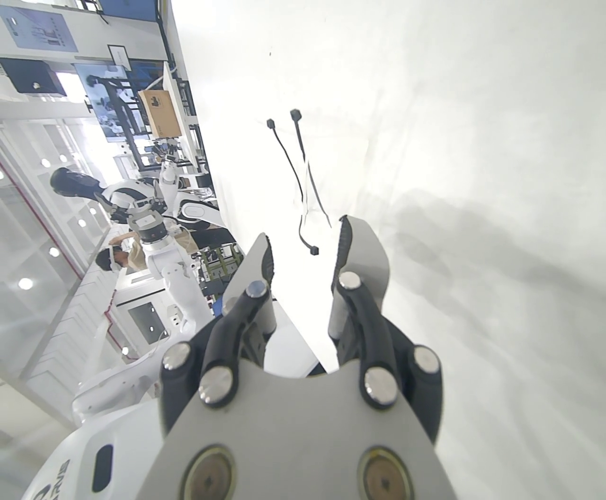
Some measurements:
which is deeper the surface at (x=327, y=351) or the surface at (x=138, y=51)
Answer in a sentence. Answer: The farther one is the surface at (x=138, y=51).
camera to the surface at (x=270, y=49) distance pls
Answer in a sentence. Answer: The surface at (x=270, y=49) sits about 17.7 cm away.
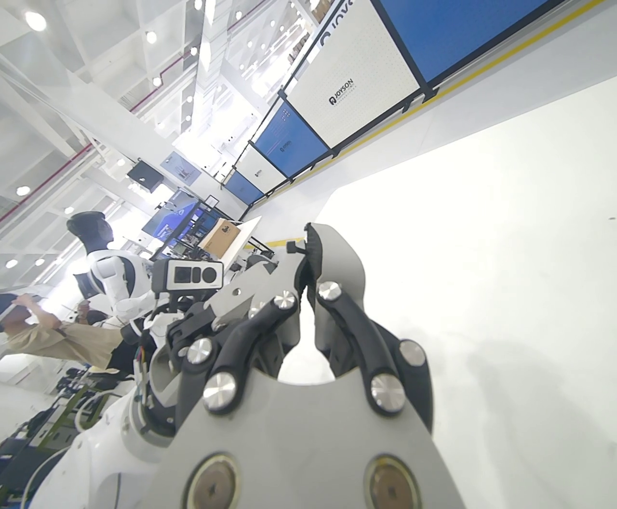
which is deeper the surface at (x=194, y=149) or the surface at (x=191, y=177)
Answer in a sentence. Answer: The farther one is the surface at (x=194, y=149).
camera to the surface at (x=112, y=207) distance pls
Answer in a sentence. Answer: The surface at (x=112, y=207) sits about 419.0 cm away.
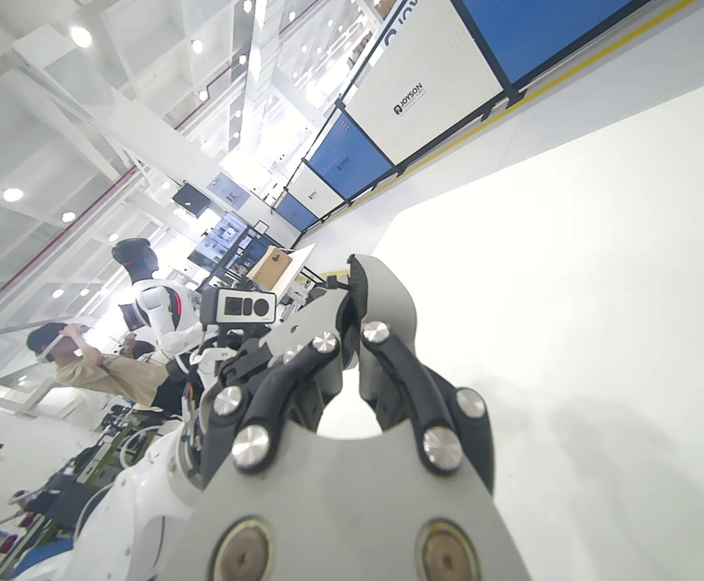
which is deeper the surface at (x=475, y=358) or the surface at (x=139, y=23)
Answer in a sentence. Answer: The farther one is the surface at (x=139, y=23).
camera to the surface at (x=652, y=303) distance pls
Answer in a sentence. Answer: The surface at (x=652, y=303) sits about 19.4 cm away.
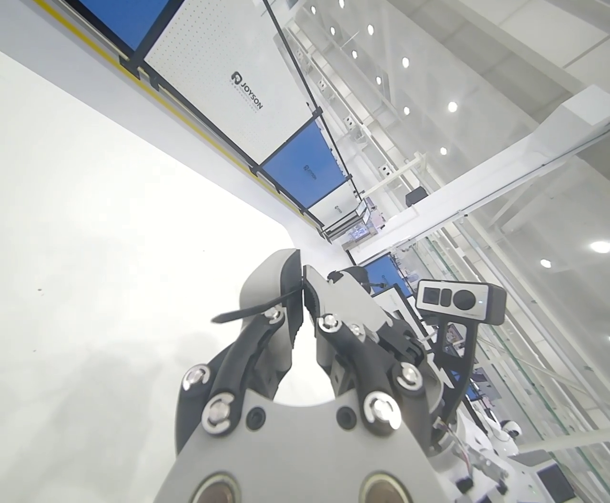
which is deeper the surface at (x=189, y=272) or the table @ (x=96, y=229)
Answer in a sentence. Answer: The farther one is the surface at (x=189, y=272).
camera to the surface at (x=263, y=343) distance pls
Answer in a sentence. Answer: The surface at (x=263, y=343) sits about 8.4 cm away.
